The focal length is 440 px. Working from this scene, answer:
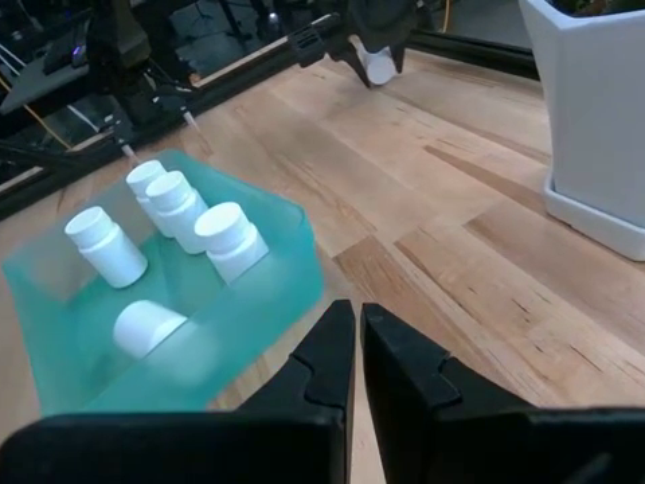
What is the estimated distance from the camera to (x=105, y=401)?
22.0 cm

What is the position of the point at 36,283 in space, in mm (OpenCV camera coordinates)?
(-262, 38, 392)

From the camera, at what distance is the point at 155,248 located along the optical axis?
0.44 metres

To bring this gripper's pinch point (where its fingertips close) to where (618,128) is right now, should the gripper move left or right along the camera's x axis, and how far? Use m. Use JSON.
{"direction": "right", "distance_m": 0.134}

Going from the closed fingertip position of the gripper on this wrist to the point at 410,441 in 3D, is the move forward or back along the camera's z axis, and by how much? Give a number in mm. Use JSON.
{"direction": "back", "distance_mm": 43}

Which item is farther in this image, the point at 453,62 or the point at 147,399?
the point at 453,62

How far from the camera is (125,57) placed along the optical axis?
593 millimetres

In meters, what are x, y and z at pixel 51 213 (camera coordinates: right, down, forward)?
(-0.385, -0.041, 0.609)

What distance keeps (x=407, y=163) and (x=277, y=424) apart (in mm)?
384

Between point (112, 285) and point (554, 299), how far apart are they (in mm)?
367

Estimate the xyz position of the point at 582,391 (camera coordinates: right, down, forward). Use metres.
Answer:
(0.124, 0.072, 0.205)

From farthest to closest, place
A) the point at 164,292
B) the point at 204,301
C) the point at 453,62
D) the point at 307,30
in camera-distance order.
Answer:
the point at 453,62
the point at 307,30
the point at 164,292
the point at 204,301

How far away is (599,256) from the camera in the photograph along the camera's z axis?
0.26 meters

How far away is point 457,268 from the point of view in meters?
0.29

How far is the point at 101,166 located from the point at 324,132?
15.67 inches

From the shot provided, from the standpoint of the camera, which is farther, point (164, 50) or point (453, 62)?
point (164, 50)

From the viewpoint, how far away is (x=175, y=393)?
249mm

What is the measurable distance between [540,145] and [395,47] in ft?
0.78

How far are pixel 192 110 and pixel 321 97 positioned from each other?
0.805 ft

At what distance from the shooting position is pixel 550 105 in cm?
23.8

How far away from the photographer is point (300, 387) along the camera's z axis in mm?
63

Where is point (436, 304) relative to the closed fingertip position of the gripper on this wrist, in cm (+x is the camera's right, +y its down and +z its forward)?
(6.1, 2.0, 16.2)

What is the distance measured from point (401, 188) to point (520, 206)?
100 mm

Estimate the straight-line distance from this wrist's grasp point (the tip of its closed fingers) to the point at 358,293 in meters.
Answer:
0.19

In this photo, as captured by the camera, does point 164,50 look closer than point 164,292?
No

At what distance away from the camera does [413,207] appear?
1.146 feet

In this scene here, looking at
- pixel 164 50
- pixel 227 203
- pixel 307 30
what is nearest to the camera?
pixel 227 203
